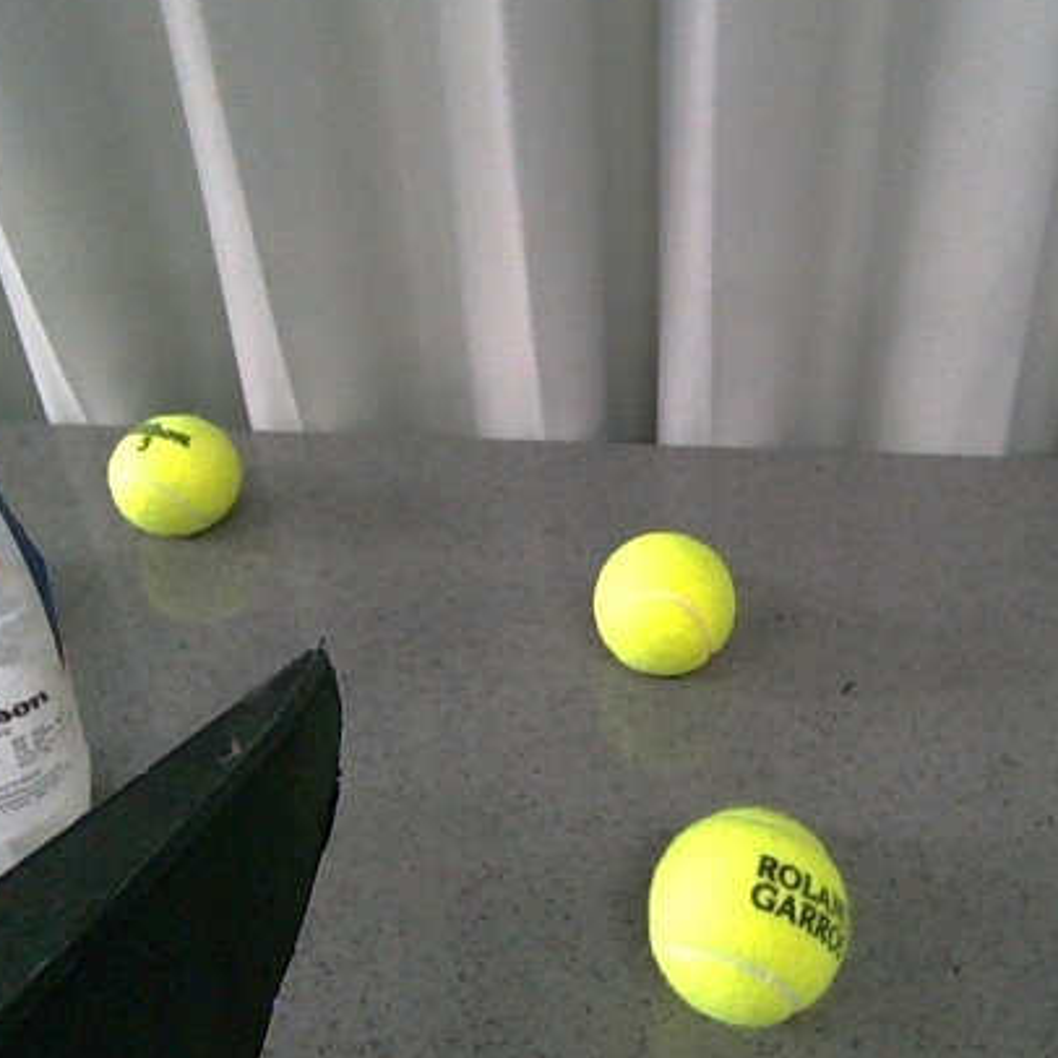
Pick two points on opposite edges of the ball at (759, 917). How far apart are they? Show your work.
Real size: about 6.6 cm
Endpoints: (650, 917), (850, 917)
Size in pixels = 850 - 650 = 200 px
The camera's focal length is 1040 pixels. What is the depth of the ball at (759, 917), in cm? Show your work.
Depth = focal length * real size / size in pixels = 1040 * 6.6 / 200 = 34.3 cm
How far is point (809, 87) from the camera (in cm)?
60.2
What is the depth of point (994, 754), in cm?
46.6
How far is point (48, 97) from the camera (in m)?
0.614
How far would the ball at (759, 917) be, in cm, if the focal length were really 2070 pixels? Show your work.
Depth = focal length * real size / size in pixels = 2070 * 6.6 / 200 = 68.3 cm
